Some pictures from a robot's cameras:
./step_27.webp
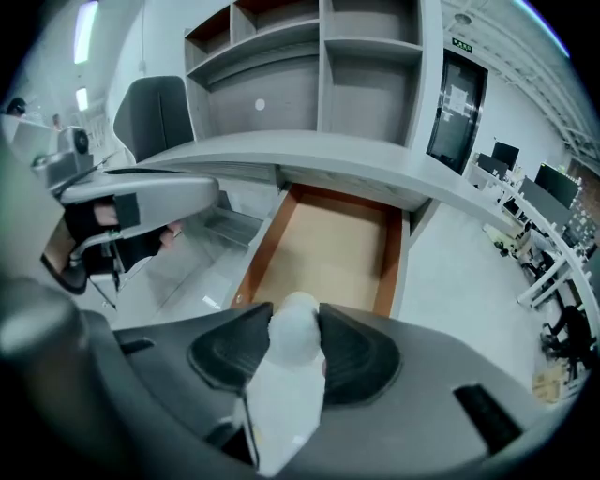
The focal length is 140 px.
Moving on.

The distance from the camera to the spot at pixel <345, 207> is twenty-six centimetres.
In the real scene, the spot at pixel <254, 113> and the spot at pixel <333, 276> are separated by seventy centimetres, point to point.
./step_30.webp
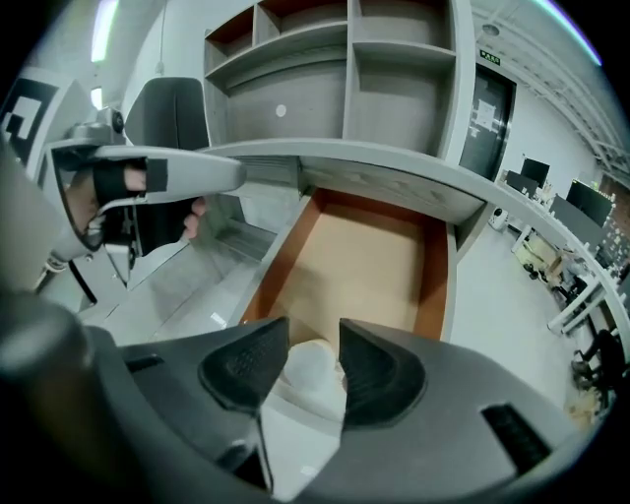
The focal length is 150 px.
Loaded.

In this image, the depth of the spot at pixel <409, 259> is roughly nineteen centimetres.
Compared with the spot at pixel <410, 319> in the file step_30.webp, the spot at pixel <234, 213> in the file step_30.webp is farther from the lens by sixty-two centimetres.
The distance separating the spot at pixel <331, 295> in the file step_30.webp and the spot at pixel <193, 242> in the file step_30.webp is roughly seventy-six centimetres.
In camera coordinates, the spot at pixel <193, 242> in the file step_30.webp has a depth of sixty-one centimetres.
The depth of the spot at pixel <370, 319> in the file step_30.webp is sixteen centimetres.
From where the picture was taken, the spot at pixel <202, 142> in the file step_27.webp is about forty centimetres away.
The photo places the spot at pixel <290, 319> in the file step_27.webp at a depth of nine centimetres.
